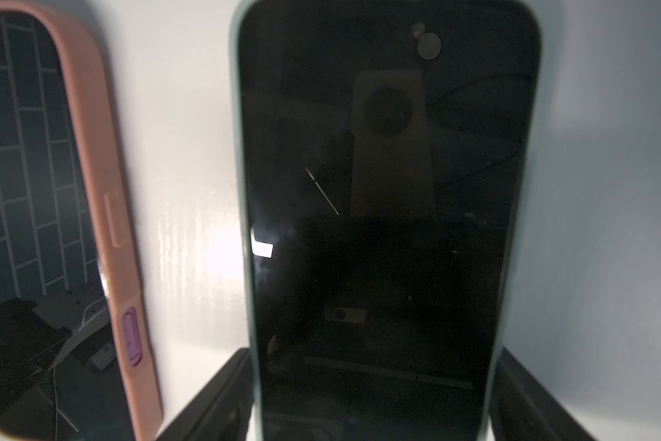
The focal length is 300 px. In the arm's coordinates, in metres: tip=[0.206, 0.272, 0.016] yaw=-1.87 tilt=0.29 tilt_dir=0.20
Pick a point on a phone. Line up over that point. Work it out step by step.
Phone: pixel (39, 277)
Where the gripper would land: (363, 343)
Gap right in the picture: about -0.108 m
Gap up in the picture: about 0.020 m
Picture right, in the arm's axes = (cos(yaw), sin(yaw)) = (cos(-1.87), sin(-1.87)) = (-0.295, -0.956)
Picture up, in the arm's axes = (-sin(yaw), cos(yaw)) = (0.956, -0.295)
Move = gap right * picture right + gap up * picture up = -0.108 * (-0.295, -0.956) + 0.020 * (0.956, -0.295) = (0.051, 0.097) m
Target = tip + move = (0.206, 0.272) + (0.051, 0.097) = (0.257, 0.369) m
Length of the move = sqrt(0.051^2 + 0.097^2) = 0.110 m
Lined up already (within 0.02 m)? 0.110 >= 0.02, so no
